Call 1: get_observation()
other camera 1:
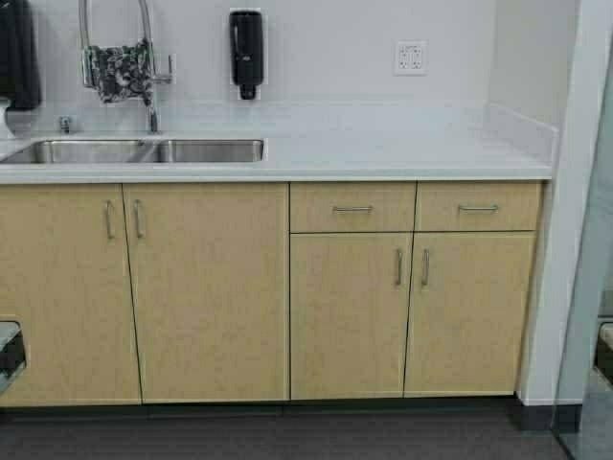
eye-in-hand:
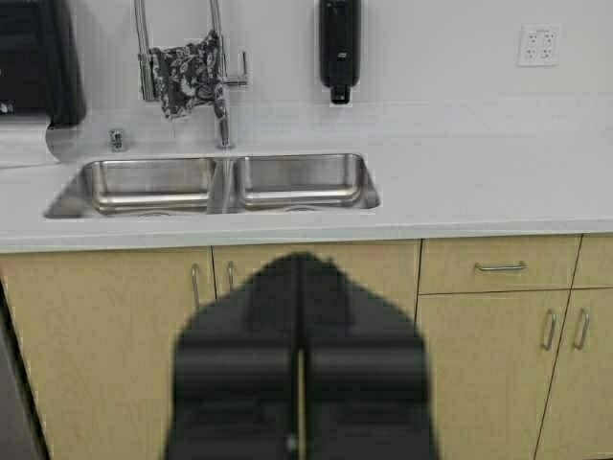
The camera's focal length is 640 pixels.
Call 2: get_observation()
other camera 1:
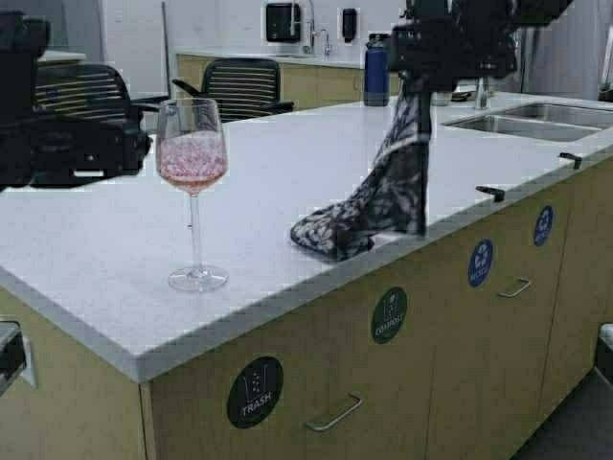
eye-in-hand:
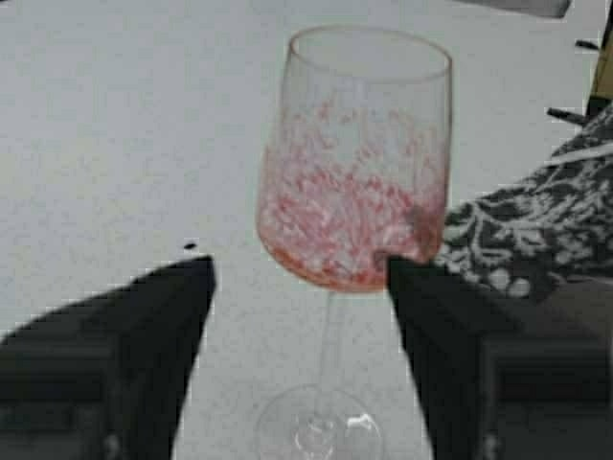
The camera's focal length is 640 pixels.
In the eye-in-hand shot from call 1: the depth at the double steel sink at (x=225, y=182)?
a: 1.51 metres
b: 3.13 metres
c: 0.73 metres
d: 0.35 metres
a
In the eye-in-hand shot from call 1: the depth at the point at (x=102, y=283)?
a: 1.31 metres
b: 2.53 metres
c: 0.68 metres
a
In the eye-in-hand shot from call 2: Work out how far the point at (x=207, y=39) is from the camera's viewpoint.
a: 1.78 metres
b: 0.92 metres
b
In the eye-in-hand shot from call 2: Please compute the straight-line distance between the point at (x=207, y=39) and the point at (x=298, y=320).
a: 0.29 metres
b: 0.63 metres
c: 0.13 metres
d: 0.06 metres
b
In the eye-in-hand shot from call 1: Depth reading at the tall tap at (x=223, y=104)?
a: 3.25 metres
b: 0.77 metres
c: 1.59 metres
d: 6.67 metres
c
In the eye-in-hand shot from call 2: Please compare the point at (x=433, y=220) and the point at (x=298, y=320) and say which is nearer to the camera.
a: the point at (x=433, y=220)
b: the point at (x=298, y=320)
a
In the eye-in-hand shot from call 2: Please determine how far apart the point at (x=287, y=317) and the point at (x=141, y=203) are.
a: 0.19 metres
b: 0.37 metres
a
